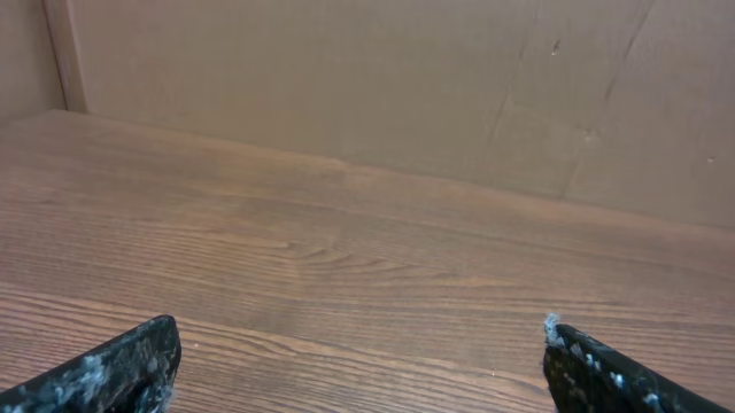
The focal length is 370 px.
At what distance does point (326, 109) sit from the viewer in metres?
0.591

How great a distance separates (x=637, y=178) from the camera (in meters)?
0.603

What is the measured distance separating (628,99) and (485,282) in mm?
383

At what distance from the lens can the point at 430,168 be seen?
62.3 centimetres

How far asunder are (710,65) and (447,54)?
14.39 inches

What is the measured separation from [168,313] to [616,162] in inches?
25.60

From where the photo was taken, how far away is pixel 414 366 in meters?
0.294

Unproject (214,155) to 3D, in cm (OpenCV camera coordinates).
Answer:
(-23.6, -7.9, 56.8)

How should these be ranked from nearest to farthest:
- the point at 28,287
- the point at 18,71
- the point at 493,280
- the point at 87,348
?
the point at 87,348, the point at 28,287, the point at 493,280, the point at 18,71

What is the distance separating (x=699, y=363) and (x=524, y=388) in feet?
0.635

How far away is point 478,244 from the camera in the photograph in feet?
1.516

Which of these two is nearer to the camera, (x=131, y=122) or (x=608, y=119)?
(x=608, y=119)

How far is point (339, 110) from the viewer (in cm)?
59.0

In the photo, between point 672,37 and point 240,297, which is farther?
point 672,37

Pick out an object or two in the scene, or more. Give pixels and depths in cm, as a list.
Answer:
- brown cardboard wall (379,79): 56.3 cm

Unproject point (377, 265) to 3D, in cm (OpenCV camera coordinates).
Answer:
(0.9, 6.2, 39.7)

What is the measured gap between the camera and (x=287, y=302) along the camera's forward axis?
13.10 inches

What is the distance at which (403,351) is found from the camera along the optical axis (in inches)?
12.04
